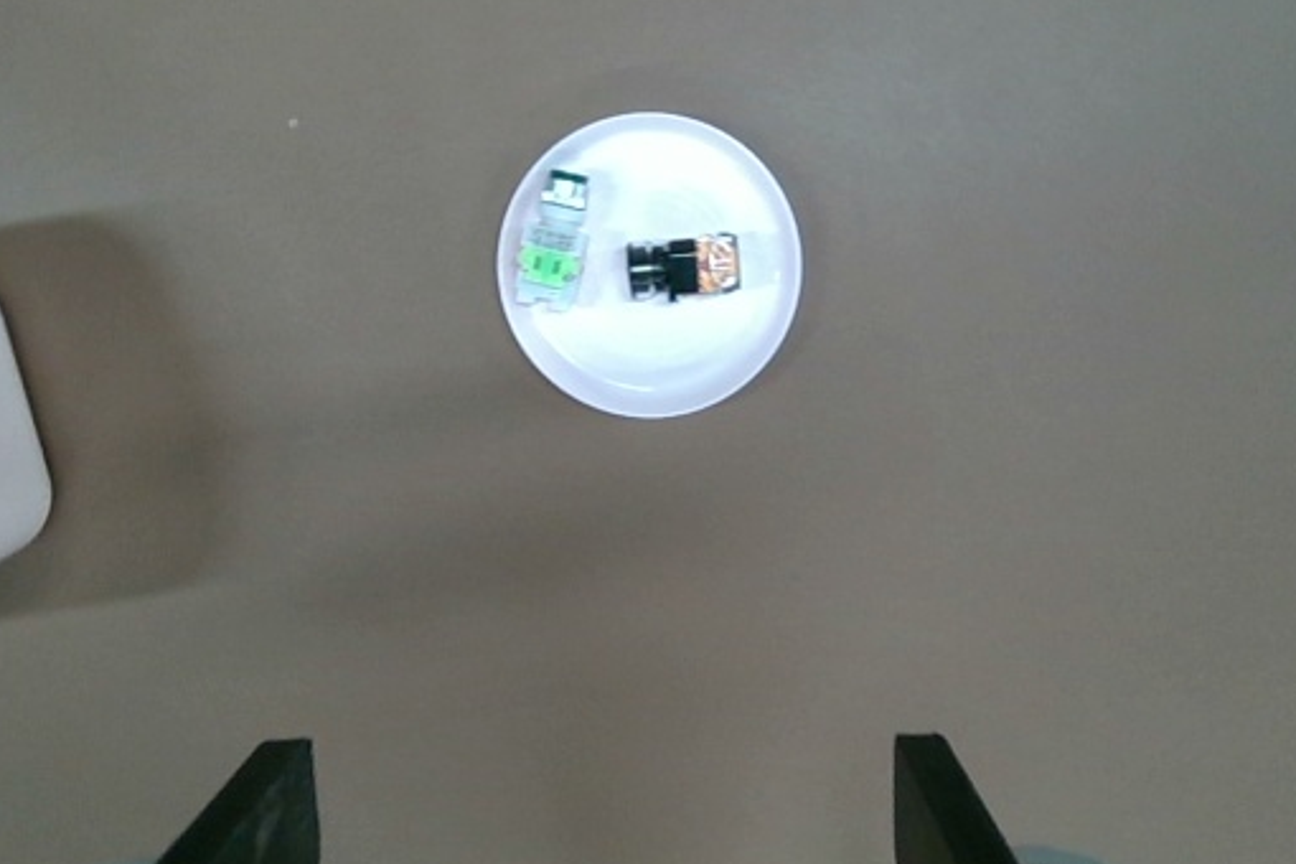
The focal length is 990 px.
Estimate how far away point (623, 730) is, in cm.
66.8
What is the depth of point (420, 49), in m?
0.597
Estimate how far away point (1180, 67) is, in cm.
57.5
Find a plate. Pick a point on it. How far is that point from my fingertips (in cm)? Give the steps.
Where the fingertips would meet: at (604, 756), depth ≈ 16.4 cm
Plate: at (659, 357), depth ≈ 61.8 cm
Forward = object depth − fingertip depth = 61.8 − 16.4 = 45.4 cm
Right of the fingertips ≈ 0.5 cm
Down from the fingertips ≈ -8.6 cm
Distance = √(forward² + right² + down²) = √(45.4² + 0.5² + (-8.6)²) = 46.2 cm
